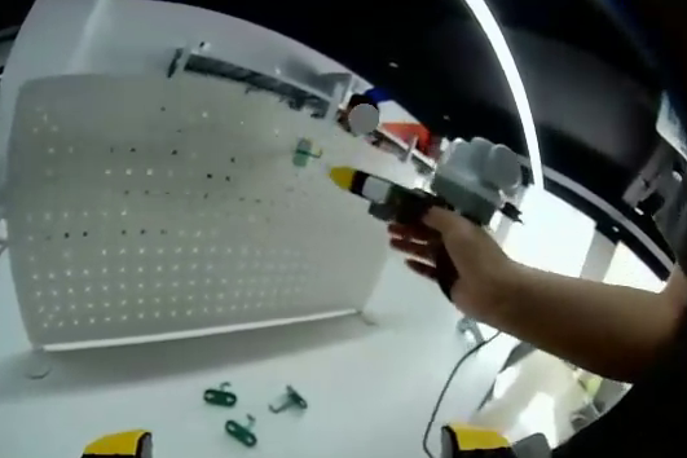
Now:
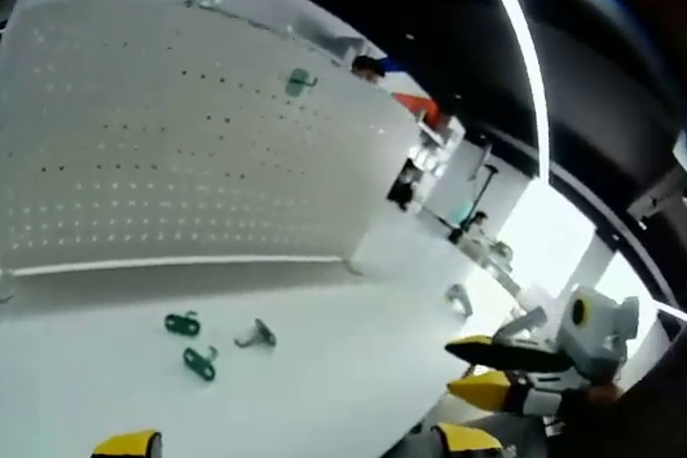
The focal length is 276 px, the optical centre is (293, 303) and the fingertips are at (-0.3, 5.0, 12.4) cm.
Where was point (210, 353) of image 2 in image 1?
[249, 421]
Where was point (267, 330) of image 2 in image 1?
[297, 395]
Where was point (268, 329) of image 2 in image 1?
[299, 394]
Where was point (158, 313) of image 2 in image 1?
[195, 387]
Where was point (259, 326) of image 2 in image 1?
[290, 392]
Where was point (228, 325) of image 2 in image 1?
[261, 393]
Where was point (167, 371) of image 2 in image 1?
[211, 442]
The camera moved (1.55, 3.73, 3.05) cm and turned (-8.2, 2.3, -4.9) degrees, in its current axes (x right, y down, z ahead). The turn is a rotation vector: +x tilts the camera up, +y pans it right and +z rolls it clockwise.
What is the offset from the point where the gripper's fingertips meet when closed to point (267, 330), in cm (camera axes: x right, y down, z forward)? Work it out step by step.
Match in image 1: (297, 395)
Lens distortion: too large to triangulate
Estimated depth ≈ 34.5 cm
Right of the camera ≈ -3.4 cm
Down from the camera ≈ 3.4 cm
From the fingertips = (right, down, depth) - fingertips = (-3.4, 3.4, 34.5) - (-0.3, 5.0, 12.4) = (-3.1, -1.6, 22.1) cm
Would closing now pinch that exact spot? no
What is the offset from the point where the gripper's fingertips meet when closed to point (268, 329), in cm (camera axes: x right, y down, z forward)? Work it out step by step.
Match in image 1: (299, 394)
Lens distortion: too large to triangulate
Estimated depth ≈ 34.4 cm
Right of the camera = (x - centre x) × depth / focal length = (268 - 293) × 34.4 / 276 = -3.1 cm
Down from the camera = (y - centre y) × depth / focal length = (329 - 303) × 34.4 / 276 = 3.2 cm
From the fingertips = (right, down, depth) - fingertips = (-3.1, 3.2, 34.4) - (-0.3, 5.0, 12.4) = (-2.8, -1.8, 22.0) cm
Would closing now pinch that exact spot? no
